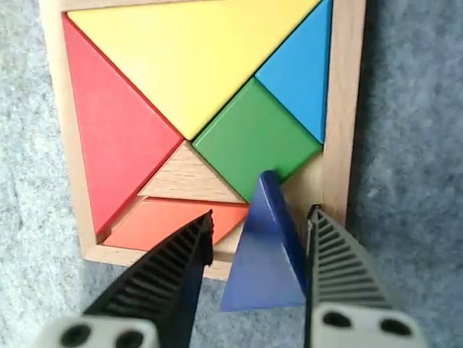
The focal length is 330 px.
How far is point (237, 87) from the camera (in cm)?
11.6
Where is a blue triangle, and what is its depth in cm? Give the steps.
Position in the image: (293, 74)
Opposite edges: (261, 68), (327, 71)
Size in pixels = √((327 - 261)² + (71 - 68)²) = 66 px
Physical size ≈ 2.2 cm
Depth = focal length · physical size / size in pixels = 330 · 2.2 / 66 = 11.0 cm
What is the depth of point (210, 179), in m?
0.129
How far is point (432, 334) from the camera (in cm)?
13.2
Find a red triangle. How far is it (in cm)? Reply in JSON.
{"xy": [127, 139], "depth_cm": 13.5}
